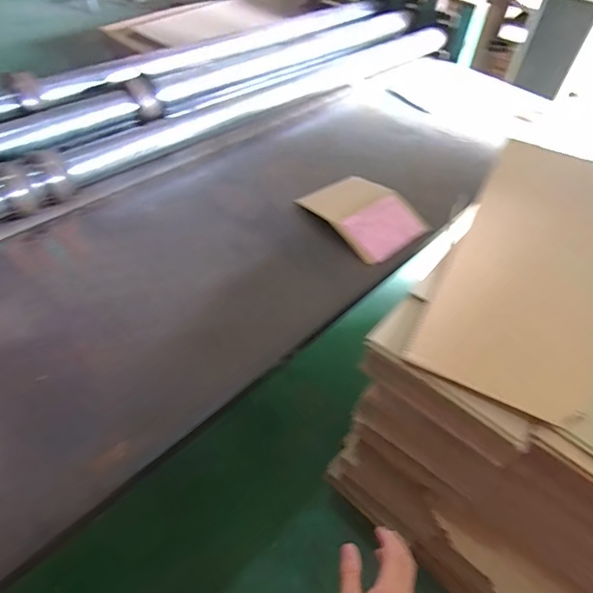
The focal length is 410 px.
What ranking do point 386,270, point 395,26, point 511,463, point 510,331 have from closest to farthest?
point 511,463 < point 510,331 < point 386,270 < point 395,26

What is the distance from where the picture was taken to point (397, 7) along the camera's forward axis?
191.0 centimetres

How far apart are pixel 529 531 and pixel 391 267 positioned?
0.64m

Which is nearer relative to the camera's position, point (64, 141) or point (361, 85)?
point (64, 141)

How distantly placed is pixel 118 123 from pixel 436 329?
1068 millimetres

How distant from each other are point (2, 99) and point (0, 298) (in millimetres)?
607

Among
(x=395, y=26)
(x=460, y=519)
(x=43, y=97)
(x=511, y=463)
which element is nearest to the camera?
(x=511, y=463)

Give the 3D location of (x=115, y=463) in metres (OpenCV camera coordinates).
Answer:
(-0.312, 0.290, 0.722)

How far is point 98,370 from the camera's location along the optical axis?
0.83 m

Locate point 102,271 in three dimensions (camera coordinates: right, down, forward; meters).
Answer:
(-0.436, -0.057, 0.942)

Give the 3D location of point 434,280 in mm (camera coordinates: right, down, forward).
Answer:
(276, -33, 793)

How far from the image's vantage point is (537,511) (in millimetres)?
730

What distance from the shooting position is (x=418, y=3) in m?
1.88

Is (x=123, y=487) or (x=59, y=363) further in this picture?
(x=59, y=363)

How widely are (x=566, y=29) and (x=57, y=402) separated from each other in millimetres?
2396

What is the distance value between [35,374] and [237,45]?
4.317 ft

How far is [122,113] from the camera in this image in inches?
47.85

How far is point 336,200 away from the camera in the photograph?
119.3cm

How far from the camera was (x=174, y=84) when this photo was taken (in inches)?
50.19

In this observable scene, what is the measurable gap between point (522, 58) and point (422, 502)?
2077mm

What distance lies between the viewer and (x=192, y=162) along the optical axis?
1274 millimetres

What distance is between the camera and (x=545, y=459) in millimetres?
611

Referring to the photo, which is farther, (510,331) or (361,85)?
(361,85)
